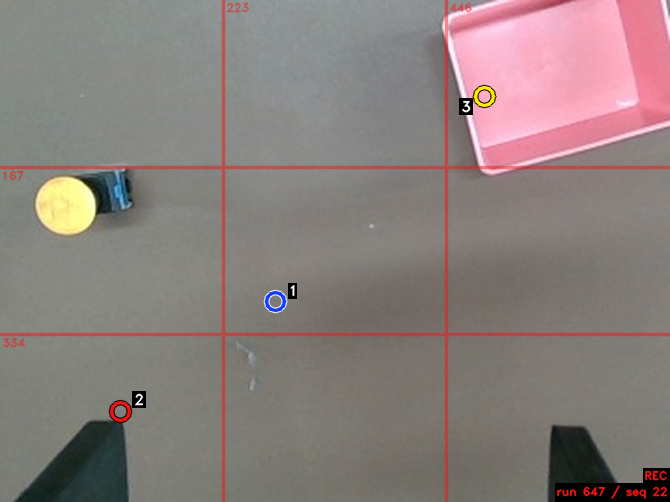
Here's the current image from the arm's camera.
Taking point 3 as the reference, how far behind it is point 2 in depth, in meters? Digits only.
0.079
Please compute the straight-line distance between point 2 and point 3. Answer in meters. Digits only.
0.378
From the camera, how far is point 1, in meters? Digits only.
0.572
